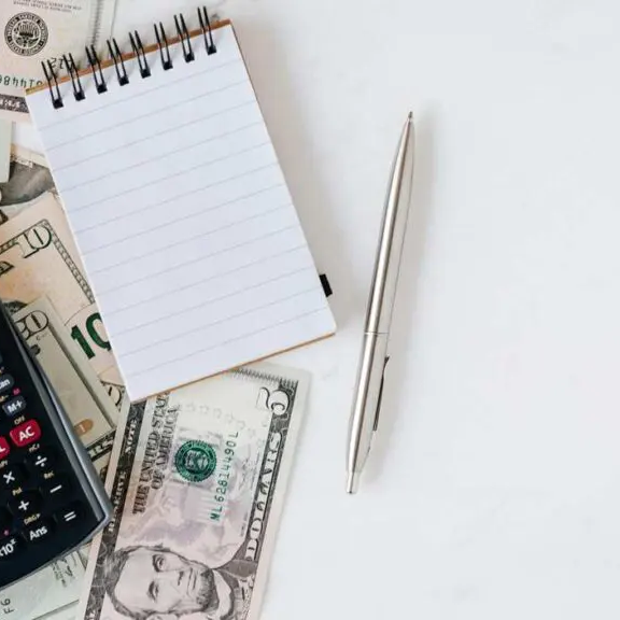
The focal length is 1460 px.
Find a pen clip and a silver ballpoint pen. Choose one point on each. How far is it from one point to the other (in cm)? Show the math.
Pen clip: pixel (380, 394), depth ≈ 55.7 cm
Silver ballpoint pen: pixel (379, 308), depth ≈ 55.0 cm
Offset across the image ≈ 3.3 cm
Depth offset = 55.7 - 55.0 = 0.7 cm
Total distance = √(offset across the image² + depth offset²) = √(3.3² + 0.7²) = 3.4 cm
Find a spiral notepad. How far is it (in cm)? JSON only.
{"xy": [180, 207], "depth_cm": 54.8}
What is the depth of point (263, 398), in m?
0.563
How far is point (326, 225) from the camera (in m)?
0.558
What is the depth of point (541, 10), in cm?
55.5
